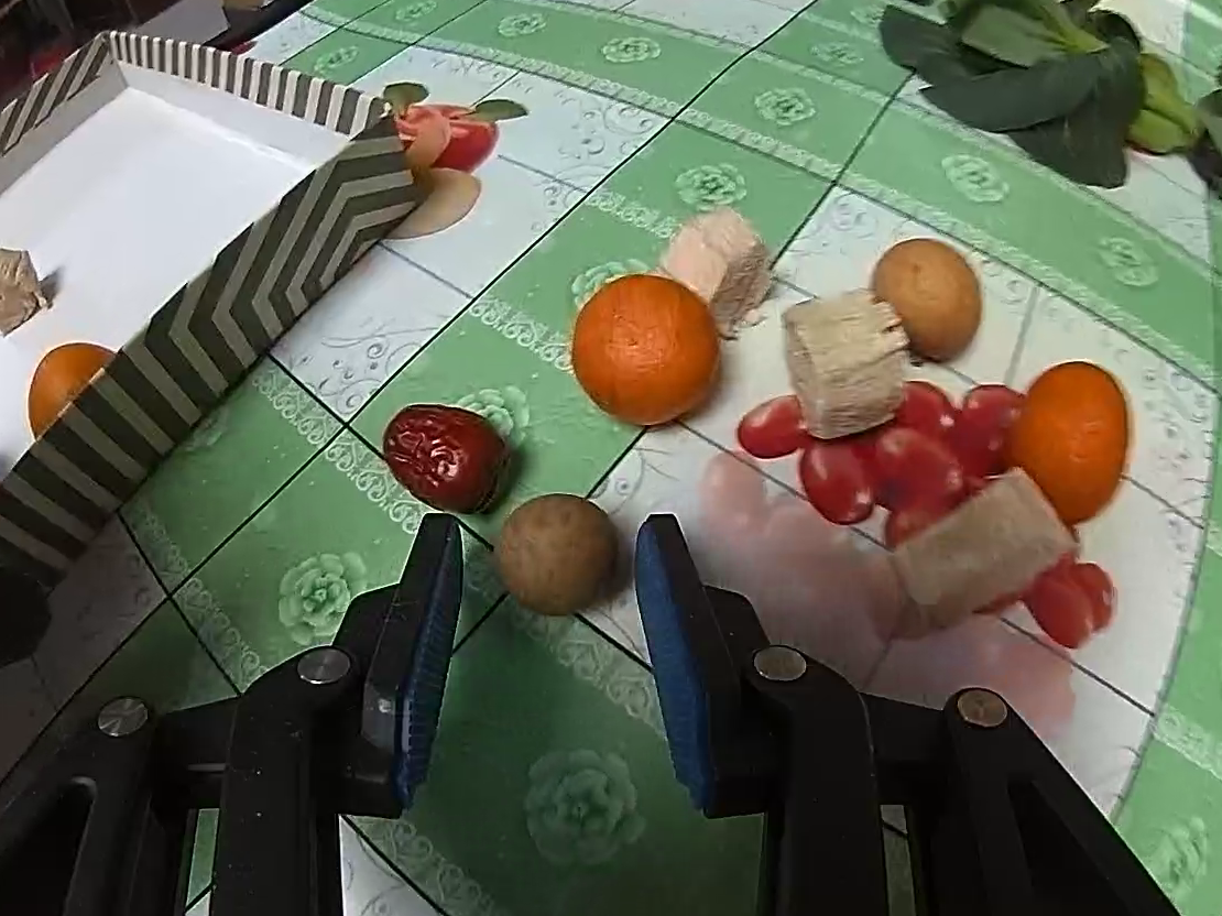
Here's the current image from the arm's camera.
**Question:** Keeping the big orange located at (645, 349) where it is, which way must the red date be moved to reach it, right or left?
**Answer:** Right

**Question:** Is the 1.3 cm opening of the gripper too small for the red date?
**Answer:** Yes

